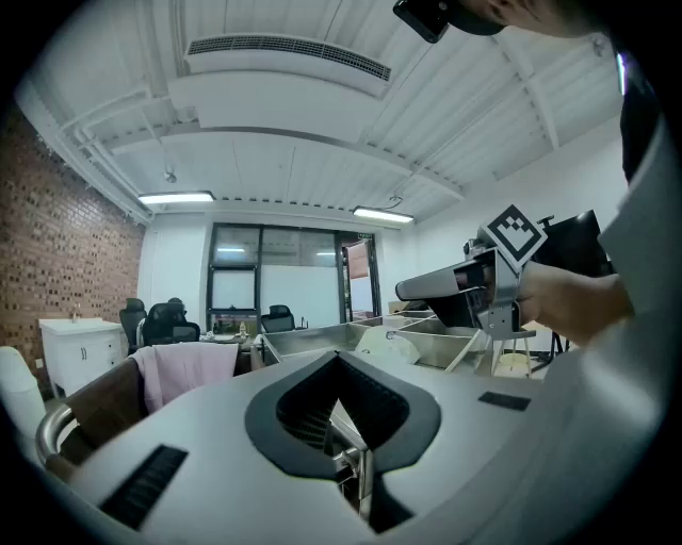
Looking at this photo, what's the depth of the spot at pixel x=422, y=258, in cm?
348 cm.

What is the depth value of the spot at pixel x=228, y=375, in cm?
34 cm.

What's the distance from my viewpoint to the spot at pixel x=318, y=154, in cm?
181 cm.

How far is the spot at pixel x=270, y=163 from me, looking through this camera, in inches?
72 in.

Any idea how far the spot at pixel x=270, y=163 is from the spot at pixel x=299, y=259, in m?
1.85 m.

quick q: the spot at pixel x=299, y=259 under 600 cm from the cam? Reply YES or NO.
YES.

